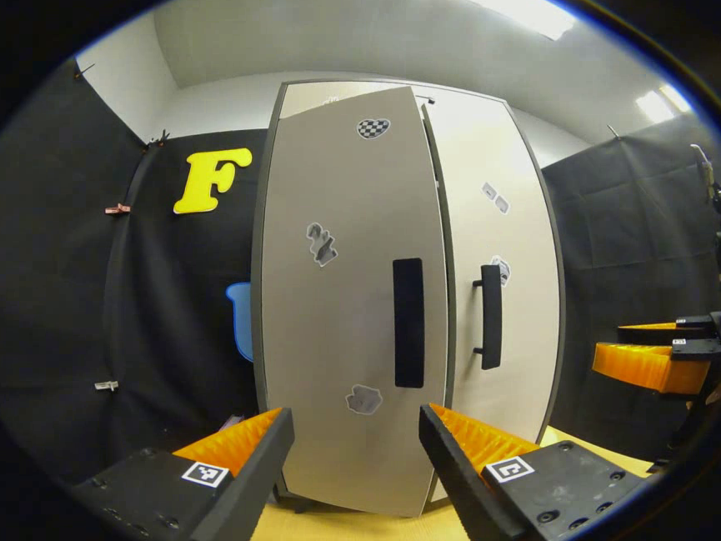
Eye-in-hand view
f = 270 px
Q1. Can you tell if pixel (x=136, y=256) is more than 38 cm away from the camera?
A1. Yes

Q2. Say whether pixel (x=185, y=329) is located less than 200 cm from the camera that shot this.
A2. Yes

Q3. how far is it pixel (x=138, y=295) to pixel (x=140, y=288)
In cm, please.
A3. approx 3.3 cm

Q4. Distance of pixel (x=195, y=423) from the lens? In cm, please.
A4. Roughly 71.8 cm.

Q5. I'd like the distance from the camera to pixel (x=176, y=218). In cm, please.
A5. Looks like 84.3 cm.

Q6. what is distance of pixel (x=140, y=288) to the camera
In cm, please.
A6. It's 73.9 cm away.

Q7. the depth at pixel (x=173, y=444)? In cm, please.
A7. Looks like 65.9 cm.

